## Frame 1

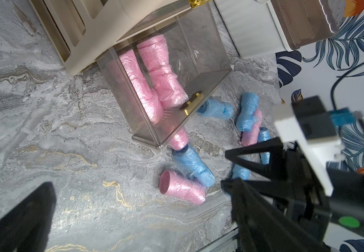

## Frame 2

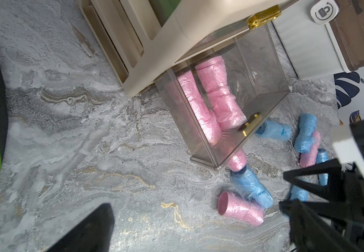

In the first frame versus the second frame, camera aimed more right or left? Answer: right
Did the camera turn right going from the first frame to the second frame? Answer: no
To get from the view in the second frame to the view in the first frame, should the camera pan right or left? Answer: right
